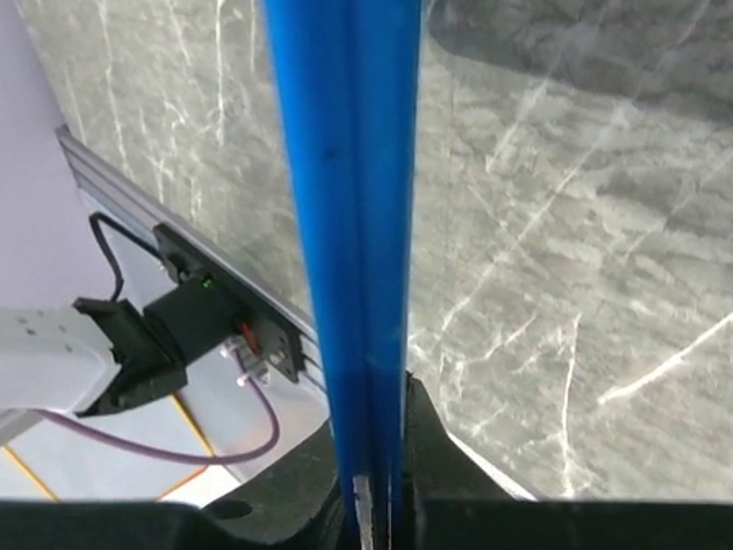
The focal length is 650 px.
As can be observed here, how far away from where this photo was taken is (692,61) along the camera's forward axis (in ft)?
0.599

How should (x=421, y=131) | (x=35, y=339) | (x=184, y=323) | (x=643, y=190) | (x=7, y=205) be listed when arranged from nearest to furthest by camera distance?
1. (x=643, y=190)
2. (x=421, y=131)
3. (x=35, y=339)
4. (x=184, y=323)
5. (x=7, y=205)

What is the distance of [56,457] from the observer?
101.2 centimetres

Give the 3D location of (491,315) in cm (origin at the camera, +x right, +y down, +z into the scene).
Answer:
(6.3, 2.0, 31.6)

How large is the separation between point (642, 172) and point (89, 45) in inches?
18.17

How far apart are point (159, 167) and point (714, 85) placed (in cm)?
46.0

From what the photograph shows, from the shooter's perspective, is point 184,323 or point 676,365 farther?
point 184,323

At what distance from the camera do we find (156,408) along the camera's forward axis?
100.9cm

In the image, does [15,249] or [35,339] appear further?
[15,249]

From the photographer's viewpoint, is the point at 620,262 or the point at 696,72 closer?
the point at 696,72

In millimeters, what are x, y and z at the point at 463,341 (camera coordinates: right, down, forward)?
(53, 36, 346)

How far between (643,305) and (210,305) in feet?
1.283

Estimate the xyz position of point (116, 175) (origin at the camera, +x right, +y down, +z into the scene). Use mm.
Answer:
(-243, -96, 650)

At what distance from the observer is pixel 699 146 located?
0.194 m

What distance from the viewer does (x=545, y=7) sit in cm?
21.0

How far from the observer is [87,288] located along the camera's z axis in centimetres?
83.8

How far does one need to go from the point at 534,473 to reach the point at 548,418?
0.188ft

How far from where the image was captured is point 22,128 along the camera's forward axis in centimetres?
68.9

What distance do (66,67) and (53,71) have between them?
4.4cm

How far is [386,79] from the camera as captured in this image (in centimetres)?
5.1

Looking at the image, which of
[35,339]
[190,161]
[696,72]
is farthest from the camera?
[190,161]

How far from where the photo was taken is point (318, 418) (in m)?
0.582

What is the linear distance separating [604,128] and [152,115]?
0.381m
